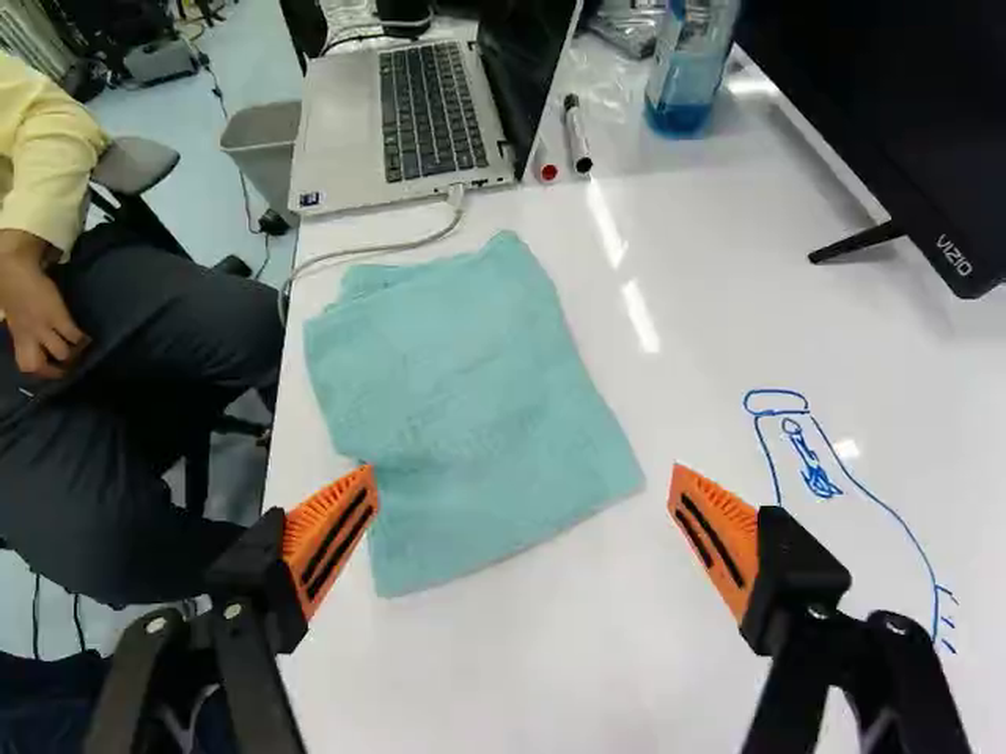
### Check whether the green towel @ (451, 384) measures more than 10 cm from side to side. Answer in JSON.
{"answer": true}

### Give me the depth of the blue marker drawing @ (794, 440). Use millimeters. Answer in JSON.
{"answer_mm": 250}

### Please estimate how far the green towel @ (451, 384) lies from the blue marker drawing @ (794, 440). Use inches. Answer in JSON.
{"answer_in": 9.1}

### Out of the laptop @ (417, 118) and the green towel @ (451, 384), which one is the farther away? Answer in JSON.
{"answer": "laptop"}

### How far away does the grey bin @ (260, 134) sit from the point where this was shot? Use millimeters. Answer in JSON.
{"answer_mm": 1242}

